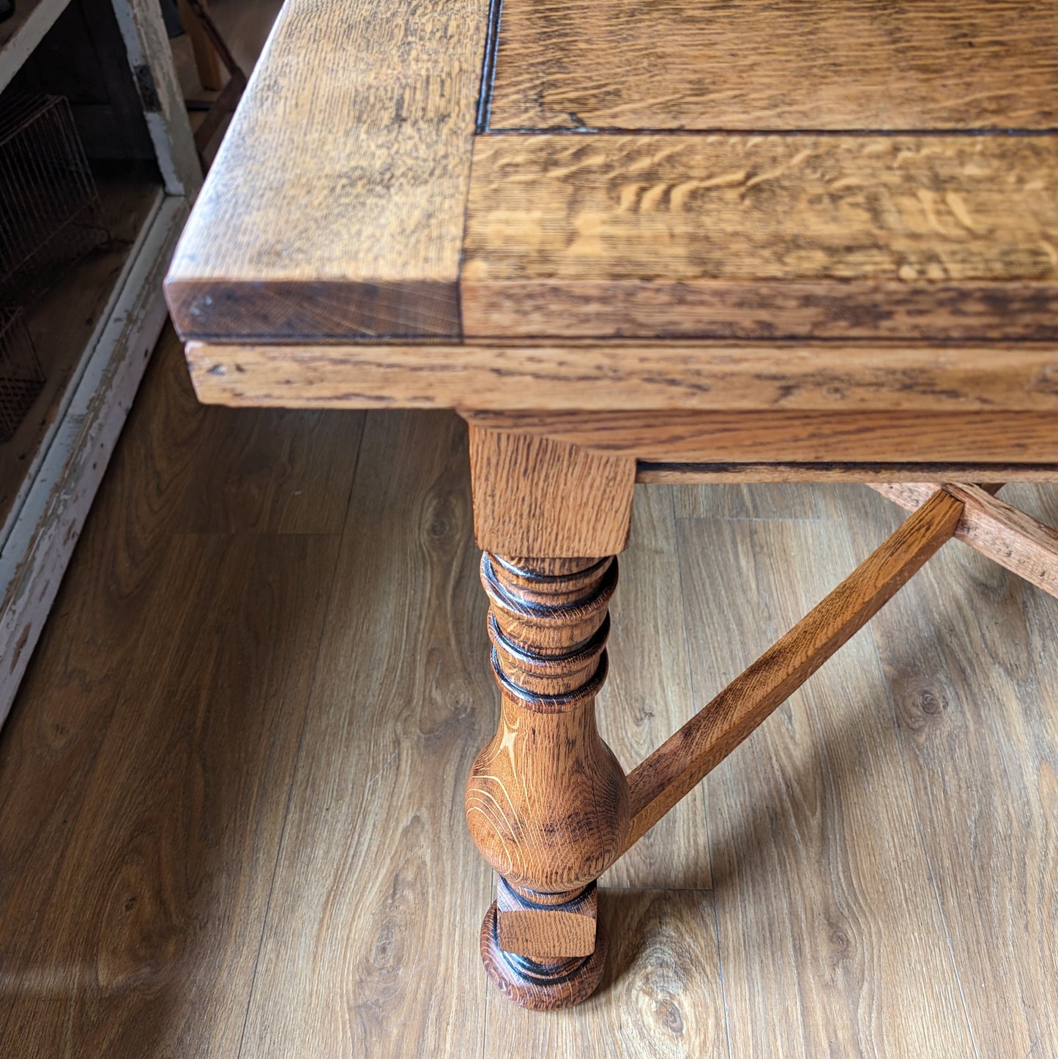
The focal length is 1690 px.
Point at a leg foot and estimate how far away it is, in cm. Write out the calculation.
Location: (540, 973)
Endpoints: (481, 957), (597, 983)
Span in pixels = sqrt((597 - 481)^2 + (983 - 957)^2) = 119 px
Actual span ≈ 9.5 cm
Distance from the camera = focal length * actual span / span in pixels = 1690 * 9.5 / 119 = 134.9 cm
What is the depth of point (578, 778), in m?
1.207
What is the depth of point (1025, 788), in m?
1.489
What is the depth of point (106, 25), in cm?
189.9
